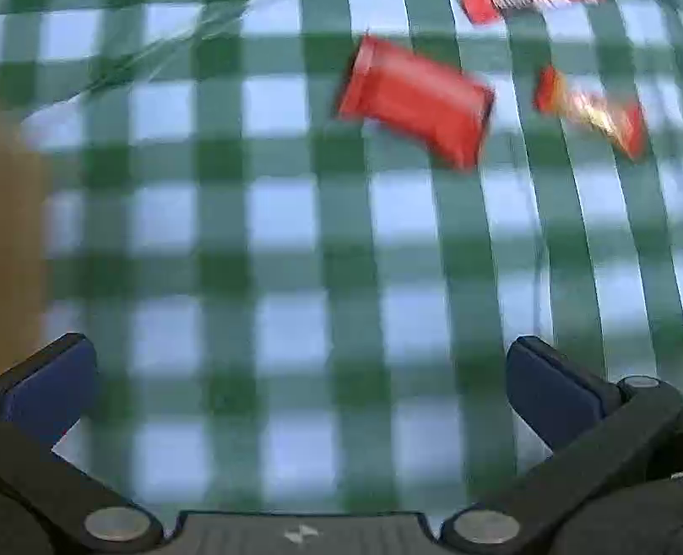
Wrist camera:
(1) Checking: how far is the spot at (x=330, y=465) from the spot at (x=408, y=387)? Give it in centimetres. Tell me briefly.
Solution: Going straight from the spot at (x=330, y=465) to the spot at (x=408, y=387) covers 5.2 cm.
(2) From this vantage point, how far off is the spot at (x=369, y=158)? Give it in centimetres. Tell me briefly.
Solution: Along the camera's viewing axis, the spot at (x=369, y=158) is 31.8 cm out.
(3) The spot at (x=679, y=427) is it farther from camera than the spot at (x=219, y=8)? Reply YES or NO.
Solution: NO
